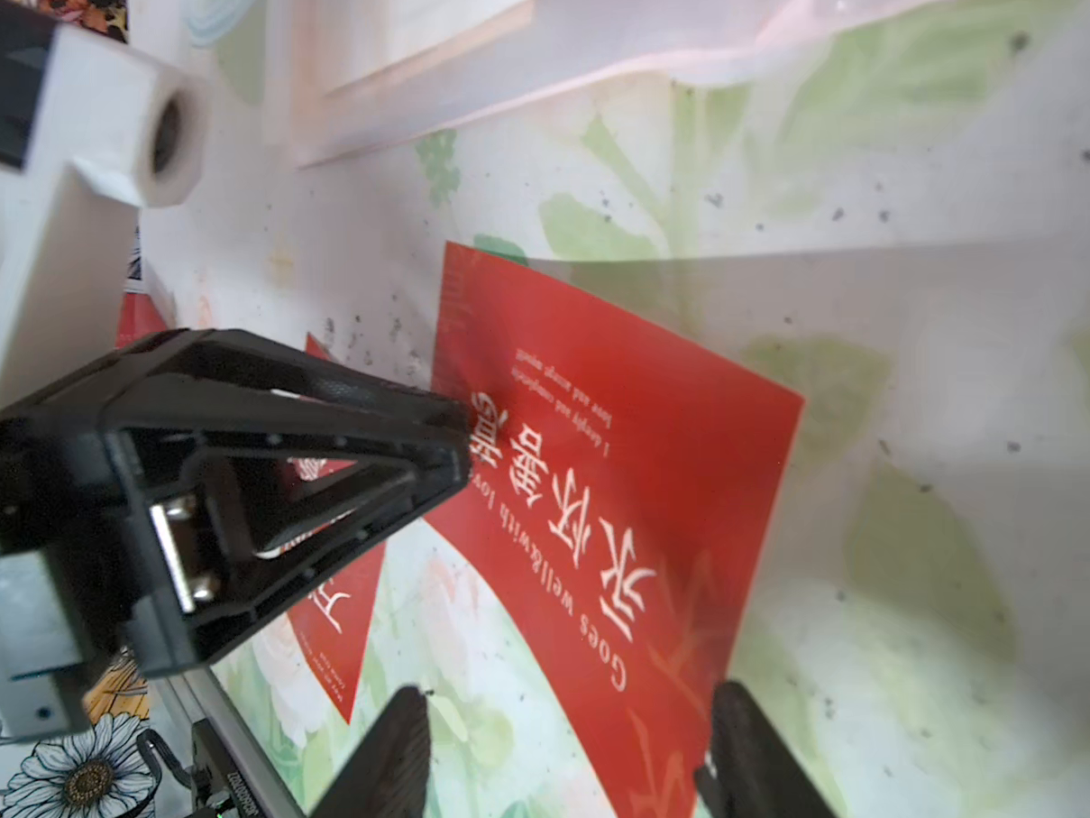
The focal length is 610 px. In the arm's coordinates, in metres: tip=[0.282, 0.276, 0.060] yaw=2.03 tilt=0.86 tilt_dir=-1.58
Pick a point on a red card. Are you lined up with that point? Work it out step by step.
Red card: at (632, 438)
Going straight down, the gripper lands at: (741, 596)
Gap right in the image ≈ -0.030 m
Gap up in the image ≈ 0.027 m
Image right, in the arm's axes = (cos(yaw), sin(yaw)) = (cos(2.03), sin(2.03)) = (-0.443, 0.896)
Image up, in the arm's axes = (-sin(yaw), cos(yaw)) = (-0.896, -0.443)
Move = gap right × image right + gap up × image up = -0.030 × (-0.443, 0.896) + 0.027 × (-0.896, -0.443) = (-0.011, -0.039) m
New position = tip + move = (0.282, 0.276) + (-0.011, -0.039) = (0.271, 0.237) m
Distance to move = √((-0.011)² + (-0.039)²) = 0.041 m
Lined up (within 0.02 m)? 0.041 ≥ 0.02, so no
